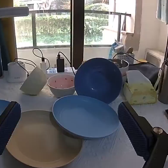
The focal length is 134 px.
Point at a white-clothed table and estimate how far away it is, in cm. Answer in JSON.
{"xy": [103, 150], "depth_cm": 26.6}
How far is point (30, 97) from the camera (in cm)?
49.3
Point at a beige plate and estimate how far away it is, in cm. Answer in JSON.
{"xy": [44, 140], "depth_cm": 30.4}
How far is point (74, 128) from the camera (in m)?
0.34
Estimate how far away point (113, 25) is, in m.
2.30
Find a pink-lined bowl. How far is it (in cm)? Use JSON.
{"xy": [61, 84], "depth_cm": 54.7}
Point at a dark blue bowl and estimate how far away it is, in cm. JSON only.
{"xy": [99, 80], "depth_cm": 51.6}
